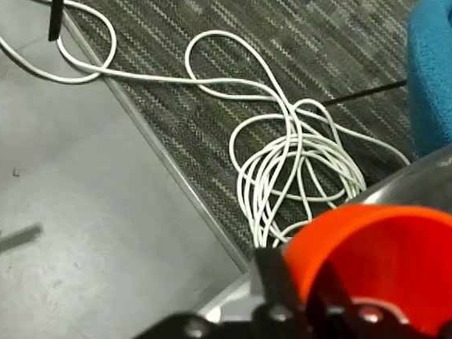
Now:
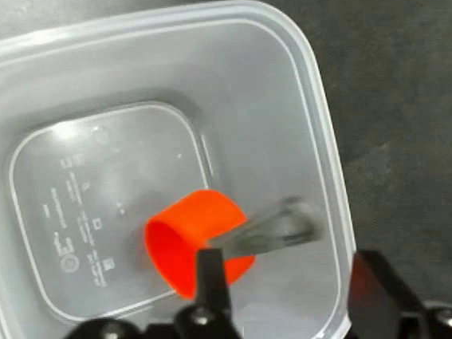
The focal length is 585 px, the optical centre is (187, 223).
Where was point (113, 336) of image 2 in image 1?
on the gripper
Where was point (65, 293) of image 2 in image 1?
out of view
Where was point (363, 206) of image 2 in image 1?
out of view
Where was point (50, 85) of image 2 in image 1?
out of view
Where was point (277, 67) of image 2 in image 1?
out of view
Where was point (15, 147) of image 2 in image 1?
out of view
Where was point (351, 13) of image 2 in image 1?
out of view
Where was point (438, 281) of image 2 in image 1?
out of view
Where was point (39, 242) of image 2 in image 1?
out of view
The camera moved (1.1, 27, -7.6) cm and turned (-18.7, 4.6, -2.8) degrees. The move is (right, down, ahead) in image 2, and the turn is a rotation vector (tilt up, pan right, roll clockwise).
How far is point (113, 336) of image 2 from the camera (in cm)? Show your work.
Match in image 1: it moves with the camera, so can't triangulate
Depth by eye ≈ 11.5 cm
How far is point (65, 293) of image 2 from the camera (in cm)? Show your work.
Match in image 1: out of view, so can't triangulate
Depth by eye ≈ 32.2 cm
